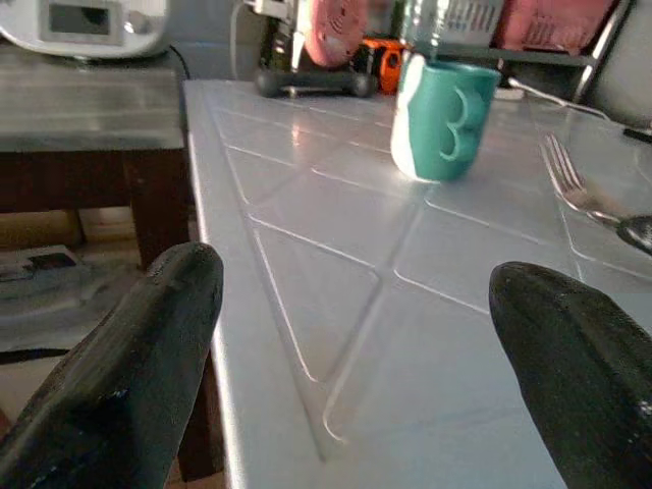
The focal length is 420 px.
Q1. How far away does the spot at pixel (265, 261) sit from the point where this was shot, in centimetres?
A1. 24.0 cm, roughly.

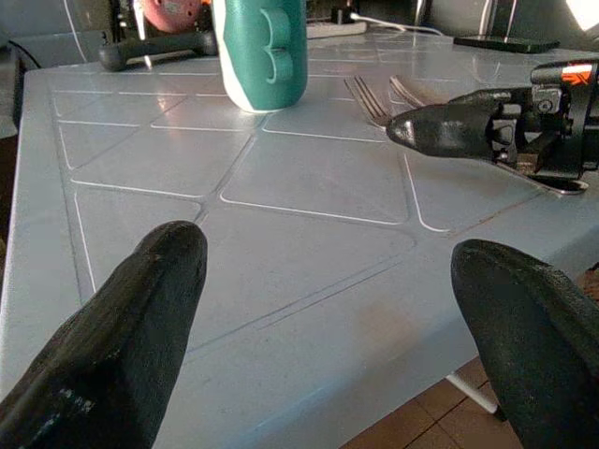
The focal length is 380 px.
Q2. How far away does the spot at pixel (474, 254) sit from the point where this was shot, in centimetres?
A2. 9.2 cm, roughly.

